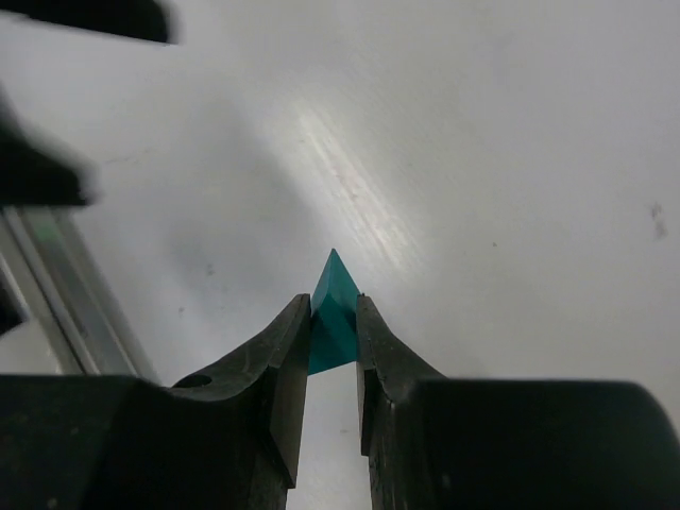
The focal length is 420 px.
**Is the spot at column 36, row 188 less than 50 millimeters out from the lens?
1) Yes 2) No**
2)

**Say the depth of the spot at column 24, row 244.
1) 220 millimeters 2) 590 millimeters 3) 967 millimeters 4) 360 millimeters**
4)

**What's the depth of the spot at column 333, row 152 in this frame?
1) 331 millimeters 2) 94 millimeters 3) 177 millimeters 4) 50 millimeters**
1)

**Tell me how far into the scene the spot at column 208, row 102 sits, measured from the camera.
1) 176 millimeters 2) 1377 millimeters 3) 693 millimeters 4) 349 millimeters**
4)

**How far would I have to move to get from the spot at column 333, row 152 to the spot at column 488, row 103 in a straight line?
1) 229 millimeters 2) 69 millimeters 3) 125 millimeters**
3)

